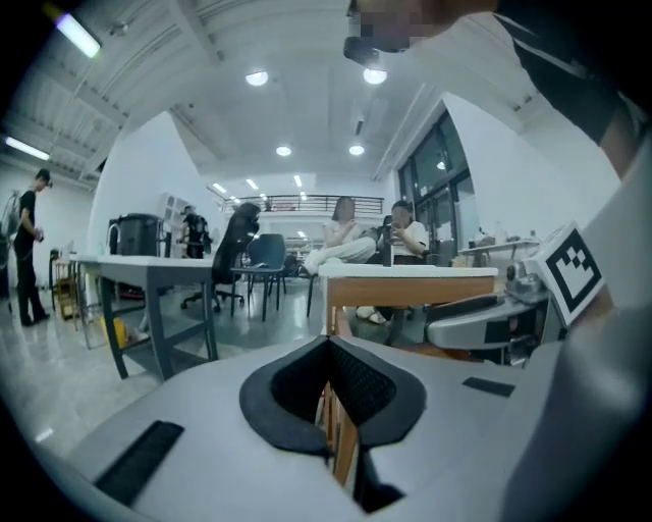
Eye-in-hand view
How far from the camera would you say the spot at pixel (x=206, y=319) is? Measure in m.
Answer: 0.67 metres.
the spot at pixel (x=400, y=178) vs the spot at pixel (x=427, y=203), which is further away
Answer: The spot at pixel (x=400, y=178).
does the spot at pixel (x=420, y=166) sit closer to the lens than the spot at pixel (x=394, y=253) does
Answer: No.
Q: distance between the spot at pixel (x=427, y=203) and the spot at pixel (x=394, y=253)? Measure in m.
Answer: 3.76 metres.
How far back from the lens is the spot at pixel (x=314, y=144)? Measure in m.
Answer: 5.05 metres.
